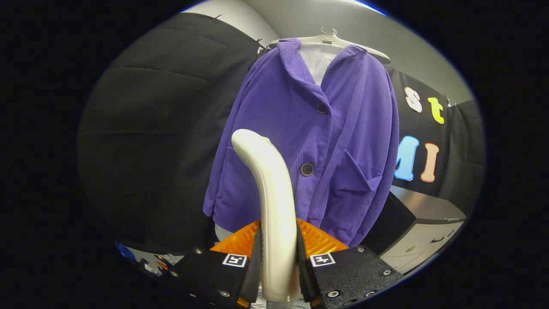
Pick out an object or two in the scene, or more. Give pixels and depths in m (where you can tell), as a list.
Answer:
- garment steamer (270, 193): 0.117 m
- grey cabinet (424, 231)
- white shirt (318, 60): 0.238 m
- purple corduroy jacket (309, 141): 0.224 m
- pale hanger (330, 38)

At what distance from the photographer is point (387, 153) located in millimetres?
218

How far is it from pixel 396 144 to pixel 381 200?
0.435ft

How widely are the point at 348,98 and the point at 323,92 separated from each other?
0.05 metres

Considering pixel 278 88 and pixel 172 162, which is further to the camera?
pixel 172 162

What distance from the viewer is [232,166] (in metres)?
0.27

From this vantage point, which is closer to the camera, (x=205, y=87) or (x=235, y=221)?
(x=235, y=221)

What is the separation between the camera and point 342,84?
210 millimetres

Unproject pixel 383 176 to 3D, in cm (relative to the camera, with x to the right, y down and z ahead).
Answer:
(20.5, 3.6, 22.1)

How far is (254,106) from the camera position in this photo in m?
0.26

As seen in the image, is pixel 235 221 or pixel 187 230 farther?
pixel 187 230

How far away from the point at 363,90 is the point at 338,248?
26.8 cm

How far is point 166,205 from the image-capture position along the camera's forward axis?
0.60 m

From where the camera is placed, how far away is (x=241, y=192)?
0.871 feet

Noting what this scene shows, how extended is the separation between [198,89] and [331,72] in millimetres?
714

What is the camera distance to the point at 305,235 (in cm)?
9.9

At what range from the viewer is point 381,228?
26.4cm

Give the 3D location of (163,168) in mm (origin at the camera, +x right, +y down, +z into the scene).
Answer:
(-645, 54, 588)
